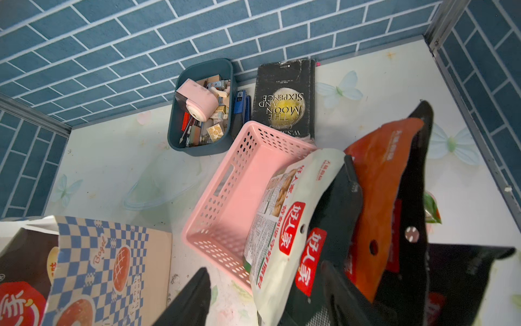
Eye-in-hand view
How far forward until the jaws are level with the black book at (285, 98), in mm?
Around 421 millimetres.
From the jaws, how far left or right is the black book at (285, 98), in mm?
Right 52 millimetres.
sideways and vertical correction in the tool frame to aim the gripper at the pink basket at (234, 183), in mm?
Left 68 millimetres / down 125 millimetres.
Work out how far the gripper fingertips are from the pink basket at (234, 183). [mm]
Around 327 millimetres.
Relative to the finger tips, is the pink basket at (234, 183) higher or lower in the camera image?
Higher.
